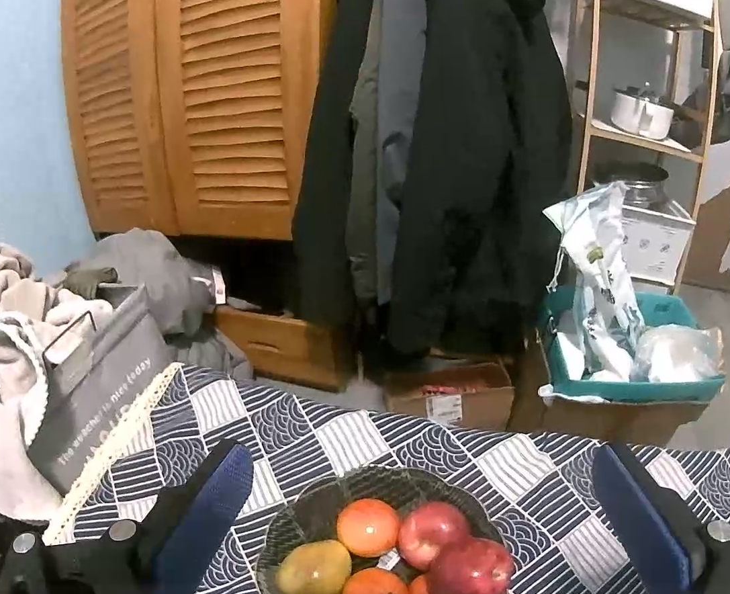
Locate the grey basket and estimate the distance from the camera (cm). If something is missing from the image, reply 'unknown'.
(102, 401), 50.2 centimeters
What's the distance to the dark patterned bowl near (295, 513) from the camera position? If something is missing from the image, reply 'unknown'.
Close to 41.3 centimeters.
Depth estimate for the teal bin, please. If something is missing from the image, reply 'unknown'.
Roughly 55.7 centimeters.
